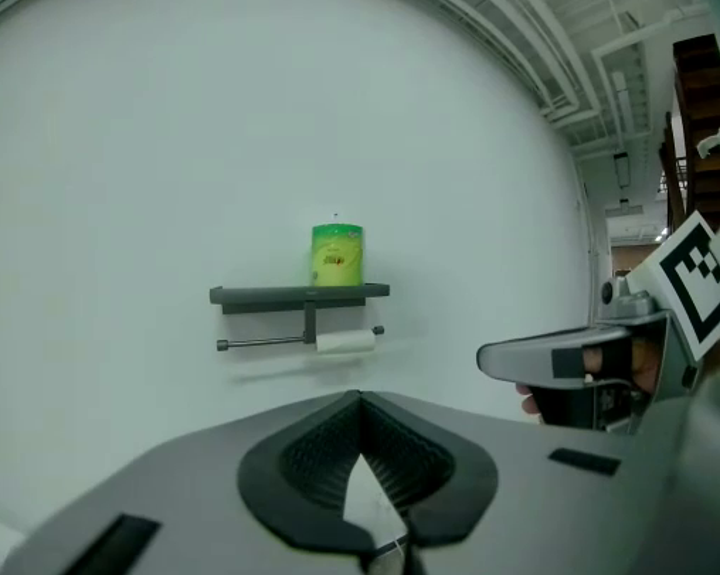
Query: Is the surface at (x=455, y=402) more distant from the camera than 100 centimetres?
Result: No.
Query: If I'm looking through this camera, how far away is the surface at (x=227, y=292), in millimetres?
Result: 259 millimetres.
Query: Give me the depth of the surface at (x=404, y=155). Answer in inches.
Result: 19.6 inches.
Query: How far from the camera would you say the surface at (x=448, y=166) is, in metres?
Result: 0.569 metres.
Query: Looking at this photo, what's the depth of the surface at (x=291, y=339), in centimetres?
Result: 32.4 centimetres.
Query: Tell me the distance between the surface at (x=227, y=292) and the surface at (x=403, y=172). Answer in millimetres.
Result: 474 millimetres.
